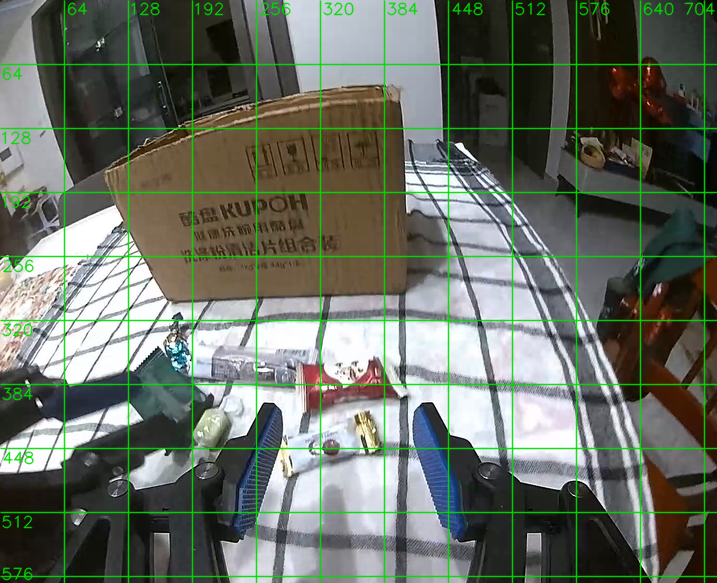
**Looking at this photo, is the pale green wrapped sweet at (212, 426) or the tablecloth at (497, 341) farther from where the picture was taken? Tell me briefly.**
I'd go with the tablecloth.

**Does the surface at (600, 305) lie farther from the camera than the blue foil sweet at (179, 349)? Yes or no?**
yes

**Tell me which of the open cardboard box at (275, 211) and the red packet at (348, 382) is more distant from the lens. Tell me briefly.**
That would be the open cardboard box.

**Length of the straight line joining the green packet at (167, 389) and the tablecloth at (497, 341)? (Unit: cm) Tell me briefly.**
Best guess: 24.4cm.

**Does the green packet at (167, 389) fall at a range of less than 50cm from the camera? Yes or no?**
yes

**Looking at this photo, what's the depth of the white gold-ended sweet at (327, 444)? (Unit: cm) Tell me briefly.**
Looks like 15.9cm.

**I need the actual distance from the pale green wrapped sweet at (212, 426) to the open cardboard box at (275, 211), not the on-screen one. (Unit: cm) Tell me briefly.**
Roughly 14.9cm.

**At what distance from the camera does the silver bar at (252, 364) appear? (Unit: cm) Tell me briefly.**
About 19.8cm from the camera.

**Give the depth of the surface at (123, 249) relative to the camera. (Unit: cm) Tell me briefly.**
Around 42.5cm.

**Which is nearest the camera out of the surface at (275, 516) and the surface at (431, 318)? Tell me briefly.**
Pretty sure it's the surface at (275, 516).

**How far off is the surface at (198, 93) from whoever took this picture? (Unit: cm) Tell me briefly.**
295.9cm, roughly.

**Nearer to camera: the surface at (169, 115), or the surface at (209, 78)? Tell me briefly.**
The surface at (169, 115) is closer to the camera.

